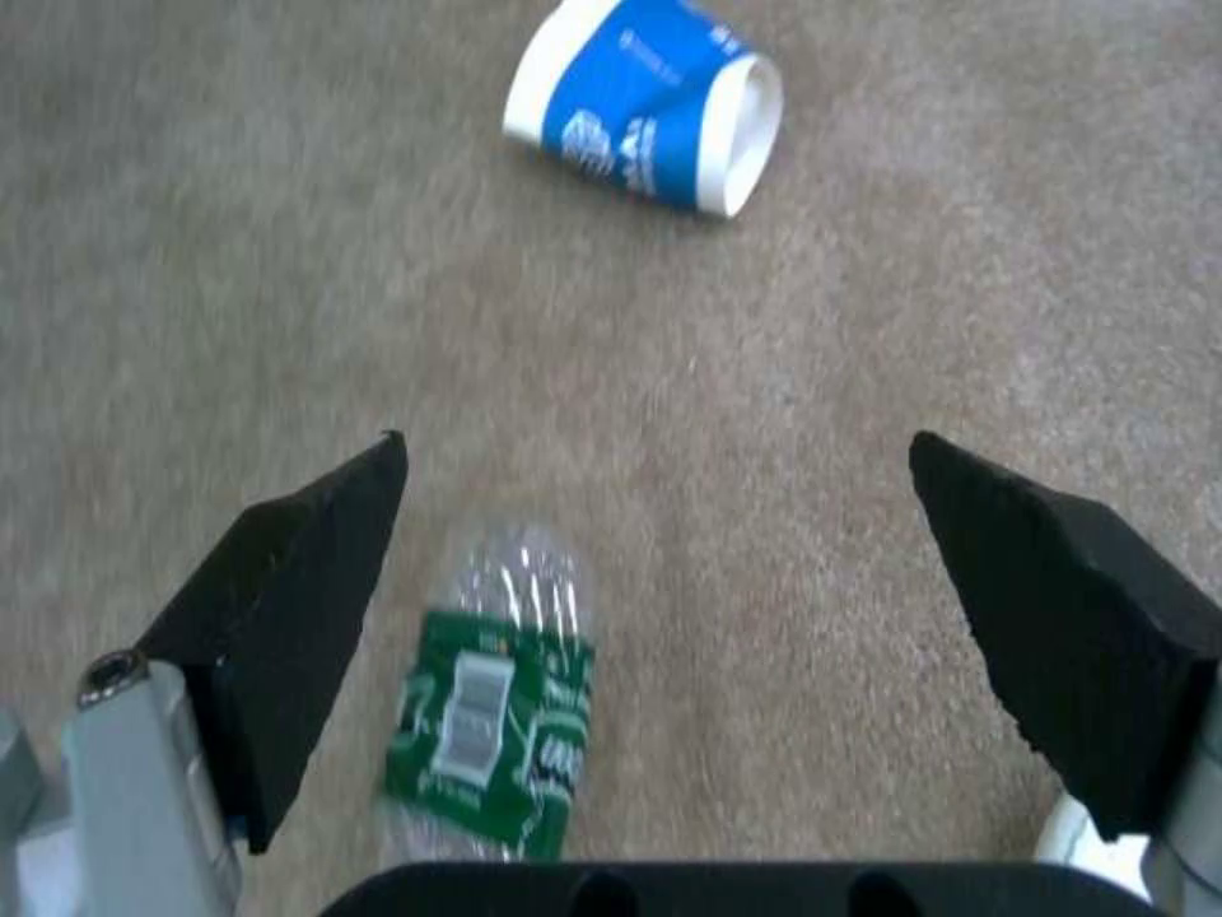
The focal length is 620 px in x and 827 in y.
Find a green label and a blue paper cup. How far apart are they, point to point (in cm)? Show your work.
Green label: pixel (485, 753), depth ≈ 25.3 cm
Blue paper cup: pixel (647, 93), depth ≈ 34.0 cm
Gap in the image plane ≈ 25.1 cm
Depth gap = 34.0 - 25.3 = 8.7 cm
Distance = sqrt(gap in the image plane^2 + depth gap^2) = sqrt(25.1^2 + 8.7^2) = 26.6 cm
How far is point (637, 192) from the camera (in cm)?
37.9
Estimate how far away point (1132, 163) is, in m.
0.377
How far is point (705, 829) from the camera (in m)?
0.266
